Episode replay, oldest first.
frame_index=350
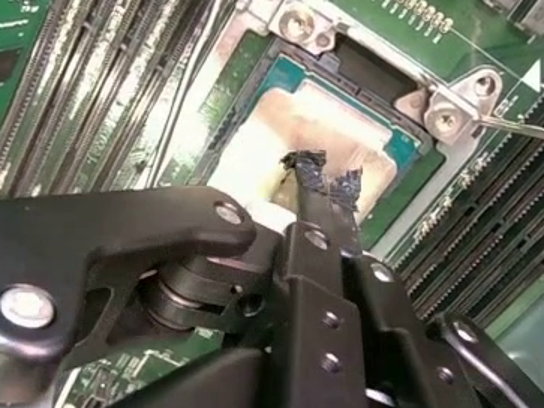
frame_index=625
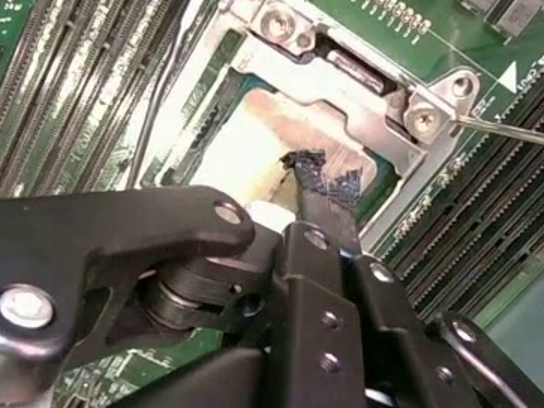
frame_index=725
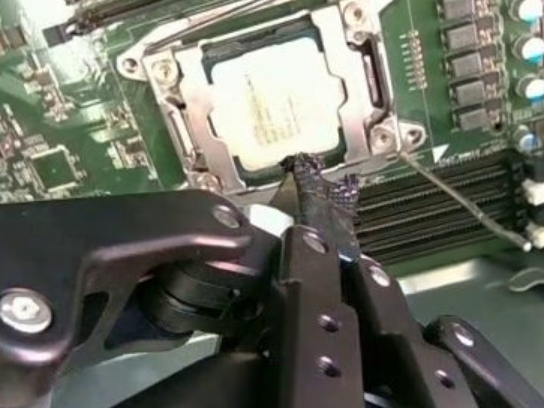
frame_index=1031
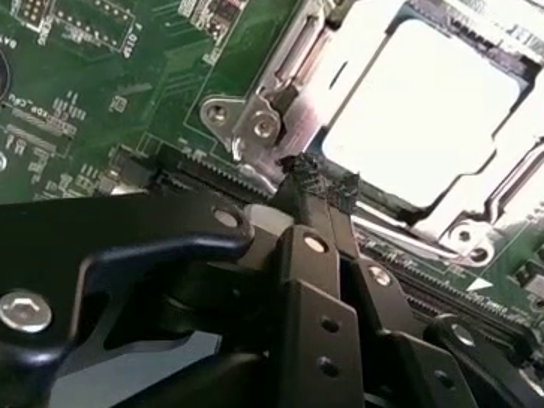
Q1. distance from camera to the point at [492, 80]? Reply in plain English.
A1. Maybe 15.6 centimeters.

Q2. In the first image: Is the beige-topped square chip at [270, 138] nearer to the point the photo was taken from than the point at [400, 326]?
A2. No.

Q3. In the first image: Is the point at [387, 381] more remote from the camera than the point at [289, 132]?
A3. No.

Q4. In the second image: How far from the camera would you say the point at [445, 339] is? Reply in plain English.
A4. Around 11.4 centimeters.

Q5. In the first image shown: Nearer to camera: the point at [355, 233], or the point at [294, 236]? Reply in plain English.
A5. The point at [294, 236] is closest.

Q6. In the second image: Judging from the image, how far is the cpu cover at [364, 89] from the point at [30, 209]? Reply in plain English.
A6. That's roughly 9.9 centimeters.

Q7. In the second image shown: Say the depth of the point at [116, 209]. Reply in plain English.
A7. The depth is 9.7 centimeters.

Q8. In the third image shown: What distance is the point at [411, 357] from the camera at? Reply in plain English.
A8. About 9.4 centimeters.

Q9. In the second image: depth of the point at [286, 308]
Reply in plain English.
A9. I'd estimate 9.2 centimeters.

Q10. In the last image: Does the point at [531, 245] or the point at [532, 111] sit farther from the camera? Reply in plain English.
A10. The point at [531, 245], by depth.

